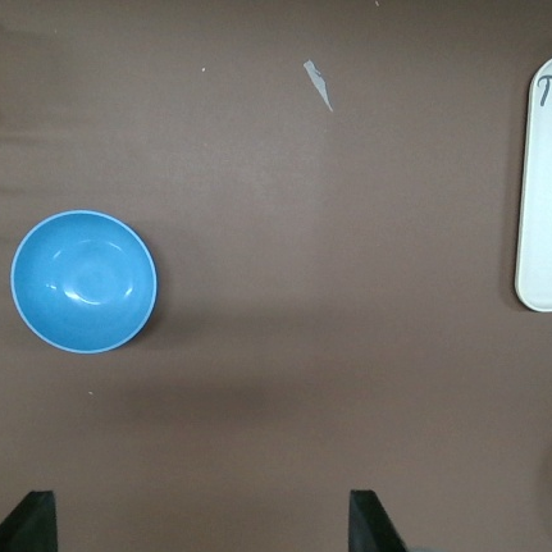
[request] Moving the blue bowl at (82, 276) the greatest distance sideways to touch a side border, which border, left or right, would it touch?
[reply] Right.
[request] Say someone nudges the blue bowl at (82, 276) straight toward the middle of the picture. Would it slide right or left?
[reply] Right.
